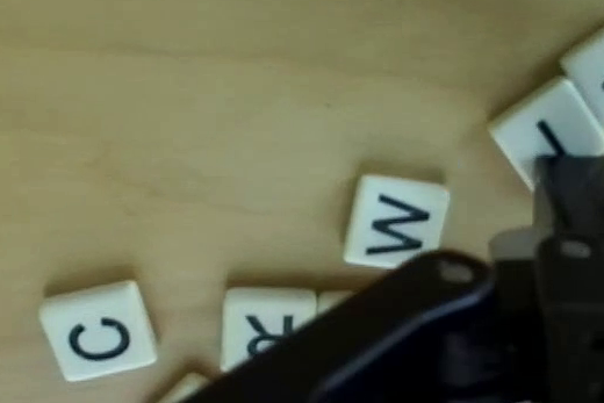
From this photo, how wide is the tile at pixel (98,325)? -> Approximately 1.9 cm
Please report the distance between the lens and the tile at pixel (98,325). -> Approximately 16.7 cm
